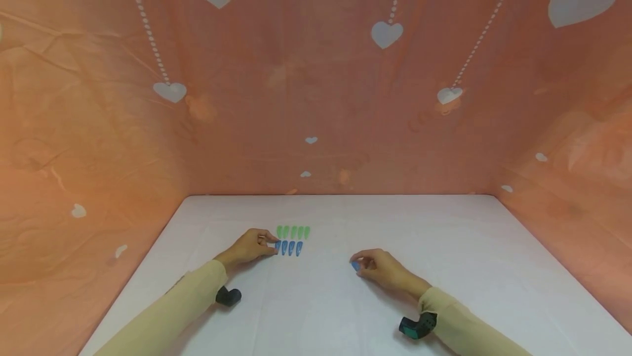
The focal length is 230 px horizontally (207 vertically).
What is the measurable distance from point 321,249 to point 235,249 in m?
0.209

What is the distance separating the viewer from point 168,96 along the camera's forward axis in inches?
18.69

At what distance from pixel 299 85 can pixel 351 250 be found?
1.462 feet

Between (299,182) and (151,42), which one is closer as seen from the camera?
(151,42)

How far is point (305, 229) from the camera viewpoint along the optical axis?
63.6 centimetres

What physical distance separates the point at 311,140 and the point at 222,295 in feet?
1.371

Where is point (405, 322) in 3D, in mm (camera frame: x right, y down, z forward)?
(152, 283, 410)

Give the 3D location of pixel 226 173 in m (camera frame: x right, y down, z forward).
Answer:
(-0.265, -0.012, 0.664)

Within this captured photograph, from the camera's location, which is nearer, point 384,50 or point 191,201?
point 384,50

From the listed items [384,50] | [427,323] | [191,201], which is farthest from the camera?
[191,201]

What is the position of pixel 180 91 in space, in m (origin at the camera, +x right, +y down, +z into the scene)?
(-0.282, -0.194, 0.474)

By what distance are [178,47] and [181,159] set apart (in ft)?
0.944

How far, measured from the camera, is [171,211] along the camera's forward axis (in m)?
0.647

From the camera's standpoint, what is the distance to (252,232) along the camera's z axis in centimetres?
55.3

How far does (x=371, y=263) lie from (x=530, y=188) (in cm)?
50.9

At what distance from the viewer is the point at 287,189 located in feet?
2.428

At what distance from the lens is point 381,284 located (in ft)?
1.535

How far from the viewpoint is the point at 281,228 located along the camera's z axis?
63.1 centimetres

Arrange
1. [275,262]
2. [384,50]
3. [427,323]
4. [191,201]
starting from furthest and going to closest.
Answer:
[191,201]
[275,262]
[384,50]
[427,323]

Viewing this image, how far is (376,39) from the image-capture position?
42.8 cm

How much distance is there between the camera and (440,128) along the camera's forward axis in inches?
24.96

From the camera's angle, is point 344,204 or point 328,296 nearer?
point 328,296

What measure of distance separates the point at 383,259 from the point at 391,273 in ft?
0.121
